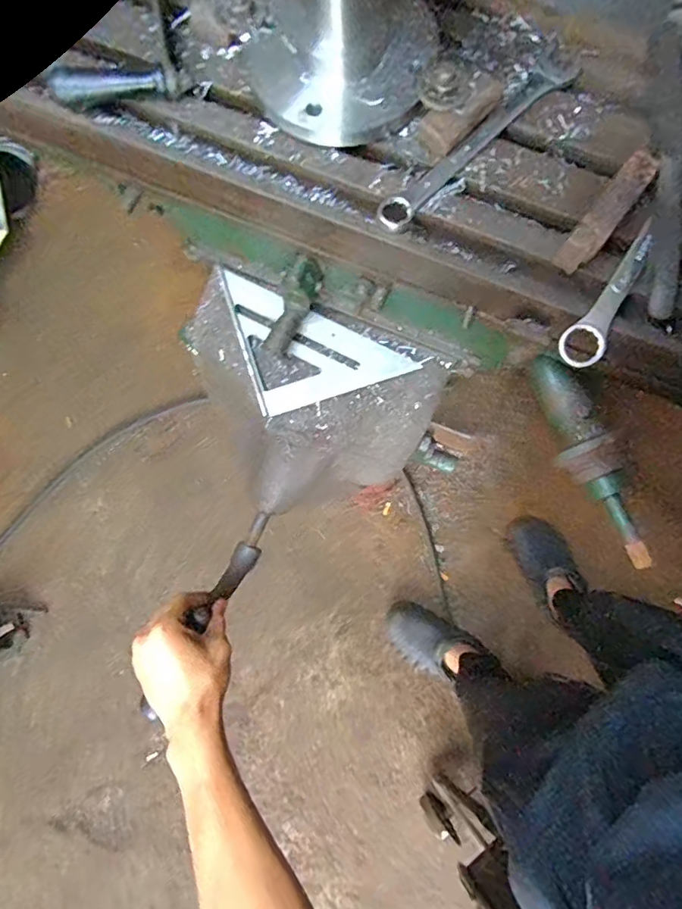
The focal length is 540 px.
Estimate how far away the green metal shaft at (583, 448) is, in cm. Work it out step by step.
Edges: (569, 368), (635, 568)
True span across the view ≈ 20.2 cm
Span in pixels = √((635 − 569)² + (568 − 368)²) = 211 px
Depth = focal length × true span ÷ span in pixels = 540 × 20.2 ÷ 211 = 51.7 cm
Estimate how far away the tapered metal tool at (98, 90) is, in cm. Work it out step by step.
Edges: (47, 88), (166, 88)
True span across the view ≈ 10.0 cm
Span in pixels = 166 − 47 = 119 px
Depth = focal length × true span ÷ span in pixels = 540 × 10.0 ÷ 119 = 45.4 cm
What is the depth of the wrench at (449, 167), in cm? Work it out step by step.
Edges: (386, 228), (569, 57)
True span across the view ≈ 21.0 cm
Span in pixels = √((569 − 386)² + (228 − 57)²) = 250 px
Depth = focal length × true span ÷ span in pixels = 540 × 21.0 ÷ 250 = 45.4 cm
